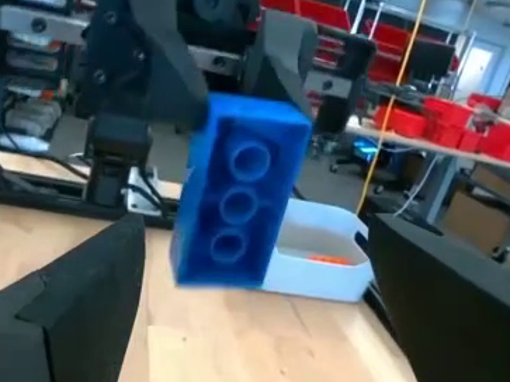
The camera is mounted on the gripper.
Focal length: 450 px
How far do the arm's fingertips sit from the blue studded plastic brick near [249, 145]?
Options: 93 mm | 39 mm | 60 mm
39 mm
